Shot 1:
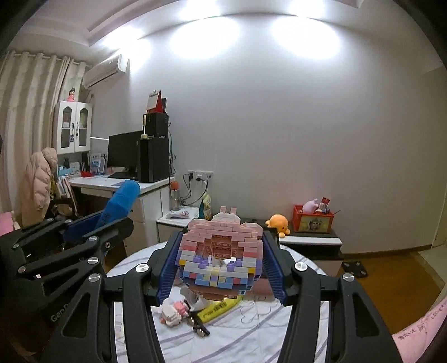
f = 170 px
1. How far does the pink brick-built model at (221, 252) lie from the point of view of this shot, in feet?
0.3
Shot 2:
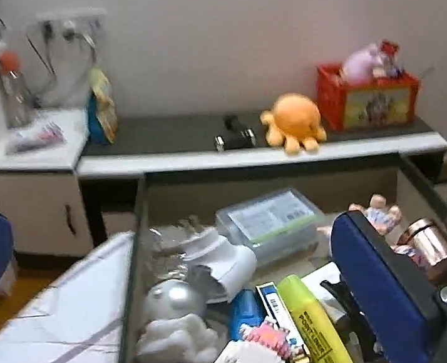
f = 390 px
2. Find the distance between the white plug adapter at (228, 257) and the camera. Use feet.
1.0
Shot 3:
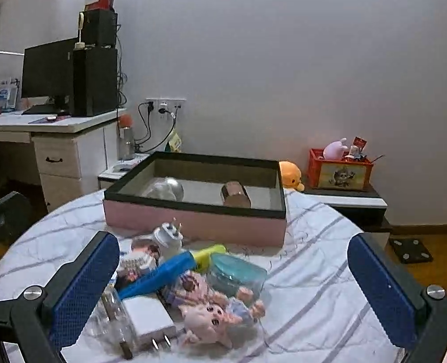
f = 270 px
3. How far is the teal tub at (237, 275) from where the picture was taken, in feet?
0.9
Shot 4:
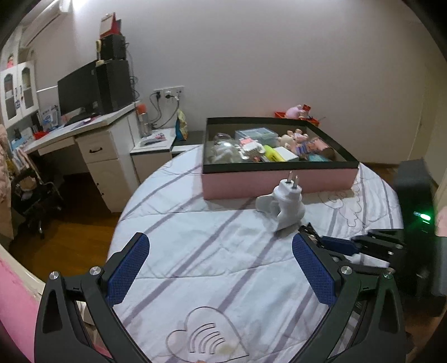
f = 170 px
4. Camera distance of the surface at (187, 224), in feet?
0.7
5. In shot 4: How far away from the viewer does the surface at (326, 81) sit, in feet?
3.6
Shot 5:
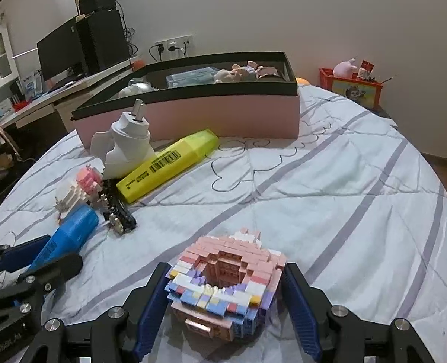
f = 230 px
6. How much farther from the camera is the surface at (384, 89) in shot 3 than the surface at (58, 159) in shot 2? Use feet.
1.0
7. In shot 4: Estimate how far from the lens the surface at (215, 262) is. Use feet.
0.6
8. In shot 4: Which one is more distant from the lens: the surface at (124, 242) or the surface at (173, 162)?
surface at (173, 162)
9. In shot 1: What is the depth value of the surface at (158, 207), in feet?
4.4
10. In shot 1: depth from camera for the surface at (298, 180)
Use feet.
4.4
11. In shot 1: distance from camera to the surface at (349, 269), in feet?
3.8
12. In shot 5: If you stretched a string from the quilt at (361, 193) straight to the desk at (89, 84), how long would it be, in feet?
3.8
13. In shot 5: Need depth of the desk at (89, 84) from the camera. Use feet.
2.9
